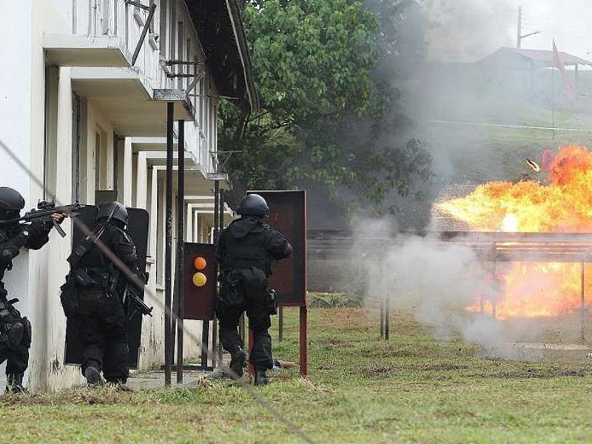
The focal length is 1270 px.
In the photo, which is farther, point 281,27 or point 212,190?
point 281,27

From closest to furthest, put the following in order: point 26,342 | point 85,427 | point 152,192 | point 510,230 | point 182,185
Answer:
1. point 85,427
2. point 26,342
3. point 182,185
4. point 152,192
5. point 510,230

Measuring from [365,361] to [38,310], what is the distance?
28.8 feet

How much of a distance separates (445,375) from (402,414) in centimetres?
645

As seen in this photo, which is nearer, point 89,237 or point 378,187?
point 89,237

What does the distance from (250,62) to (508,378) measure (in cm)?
1468

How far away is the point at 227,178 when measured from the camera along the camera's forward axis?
2106 centimetres

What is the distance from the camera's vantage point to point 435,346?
24.4 meters

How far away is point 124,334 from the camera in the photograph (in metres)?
11.8

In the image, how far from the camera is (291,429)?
8492 millimetres

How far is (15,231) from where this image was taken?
10.8 metres

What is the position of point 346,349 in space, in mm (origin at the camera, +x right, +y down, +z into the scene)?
(941, 2369, 23568)

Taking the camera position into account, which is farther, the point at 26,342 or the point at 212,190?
the point at 212,190

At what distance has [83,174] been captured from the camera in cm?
1421

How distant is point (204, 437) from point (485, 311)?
2449 centimetres

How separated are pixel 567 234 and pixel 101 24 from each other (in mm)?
14728

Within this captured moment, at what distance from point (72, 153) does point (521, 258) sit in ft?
53.7

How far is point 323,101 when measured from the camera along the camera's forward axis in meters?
33.3

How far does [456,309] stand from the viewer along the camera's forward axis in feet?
115

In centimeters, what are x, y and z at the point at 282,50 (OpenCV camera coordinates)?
(-35, -439, 3253)

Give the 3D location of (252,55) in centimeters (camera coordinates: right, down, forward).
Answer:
(-112, -430, 3287)

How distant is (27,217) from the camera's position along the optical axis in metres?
10.7

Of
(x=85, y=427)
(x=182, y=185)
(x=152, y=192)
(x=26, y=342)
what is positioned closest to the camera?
(x=85, y=427)
